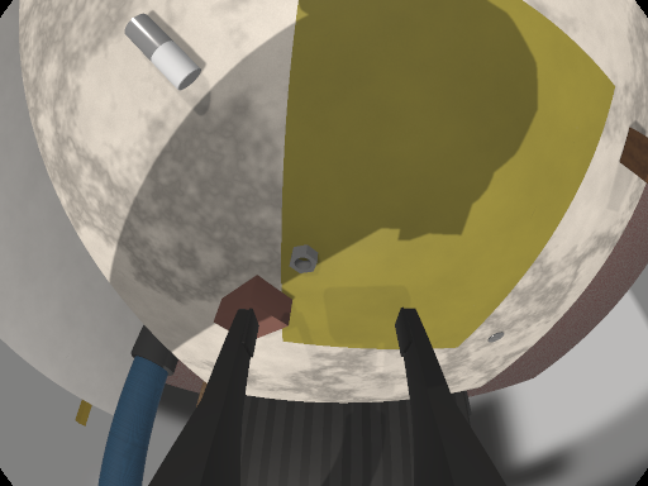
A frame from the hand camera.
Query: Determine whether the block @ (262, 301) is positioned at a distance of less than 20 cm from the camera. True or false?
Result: True
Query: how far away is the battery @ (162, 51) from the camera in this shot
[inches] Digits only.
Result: 2.7
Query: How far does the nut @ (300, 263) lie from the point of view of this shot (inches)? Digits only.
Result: 6.3
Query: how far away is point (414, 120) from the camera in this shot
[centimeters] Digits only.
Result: 10.1
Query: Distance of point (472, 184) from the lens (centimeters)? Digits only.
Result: 11.9
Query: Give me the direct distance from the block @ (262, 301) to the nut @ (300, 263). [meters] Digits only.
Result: 0.039
